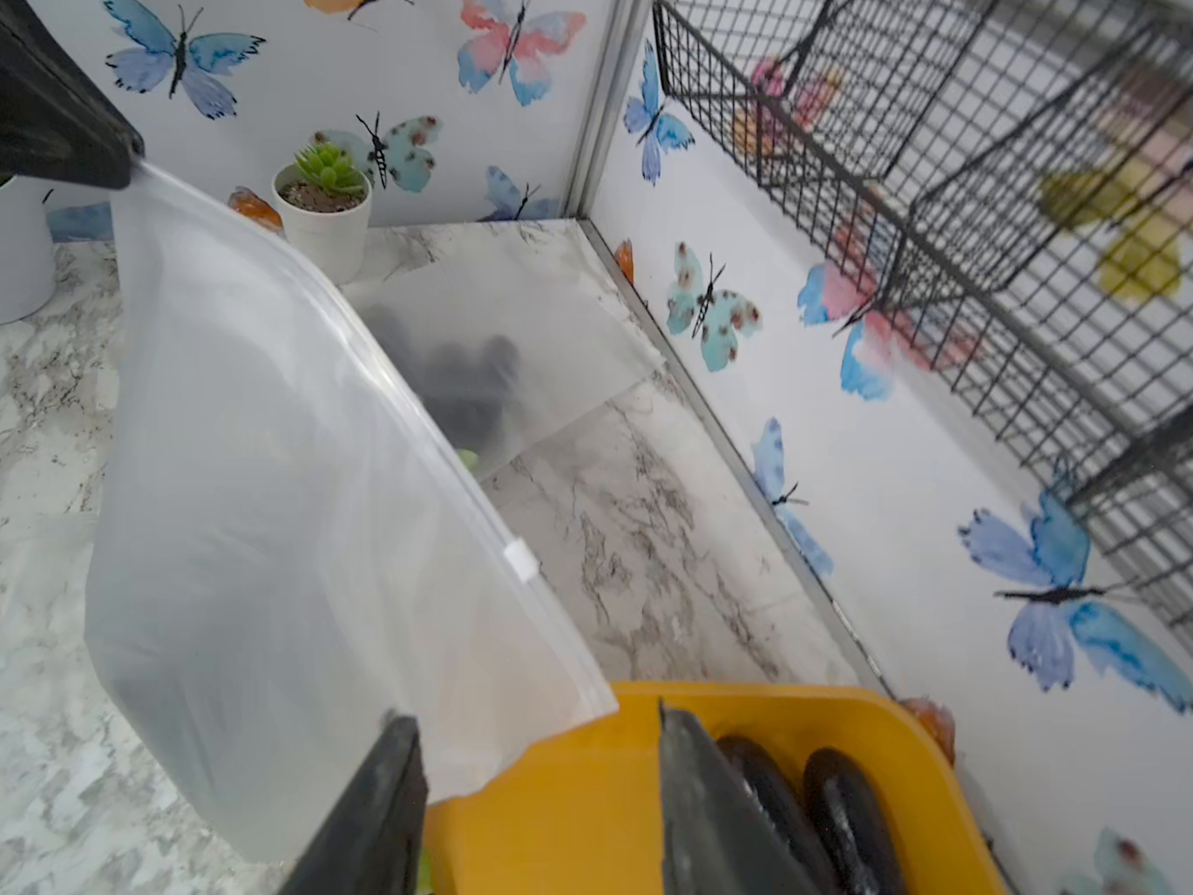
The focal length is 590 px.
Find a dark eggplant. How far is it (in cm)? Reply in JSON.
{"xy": [843, 808], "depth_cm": 36.1}
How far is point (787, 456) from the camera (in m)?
0.55
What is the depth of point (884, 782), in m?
0.38
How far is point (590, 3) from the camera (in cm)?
64.7
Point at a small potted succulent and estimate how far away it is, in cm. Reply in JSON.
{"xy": [321, 191], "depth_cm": 55.8}
